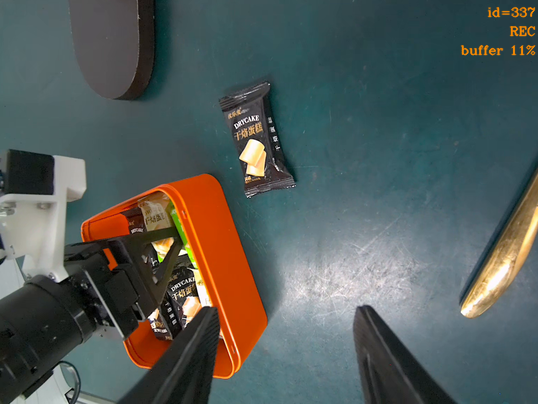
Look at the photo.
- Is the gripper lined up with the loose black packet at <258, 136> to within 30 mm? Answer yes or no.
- no
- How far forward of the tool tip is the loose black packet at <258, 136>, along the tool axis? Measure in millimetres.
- 143 mm
